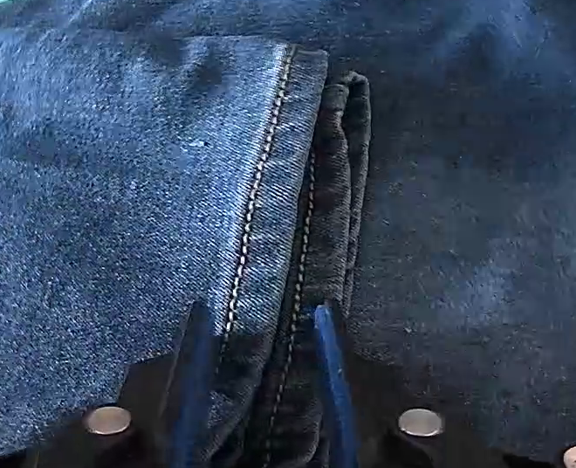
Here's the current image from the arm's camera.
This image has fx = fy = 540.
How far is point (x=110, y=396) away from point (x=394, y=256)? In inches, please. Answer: approximately 3.1 in
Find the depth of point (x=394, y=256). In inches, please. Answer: approximately 5.4 in
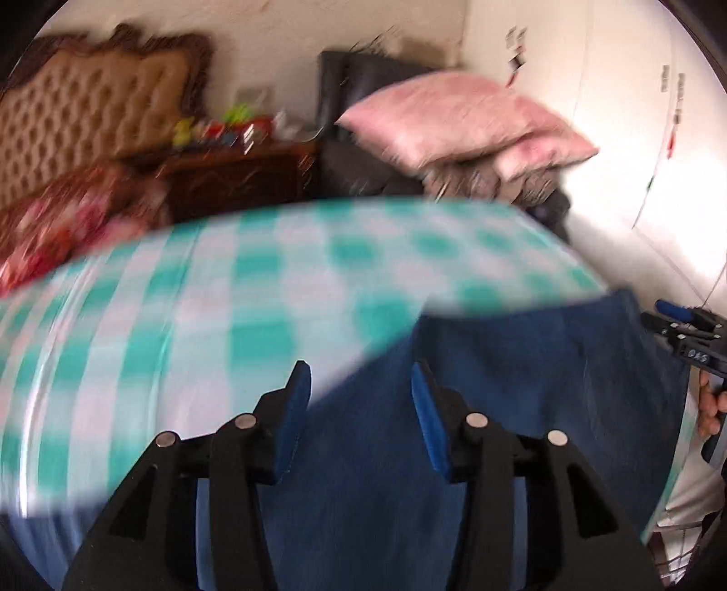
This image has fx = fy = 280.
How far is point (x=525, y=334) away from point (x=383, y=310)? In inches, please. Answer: approximately 5.2 in
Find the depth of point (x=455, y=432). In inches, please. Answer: approximately 2.8 in
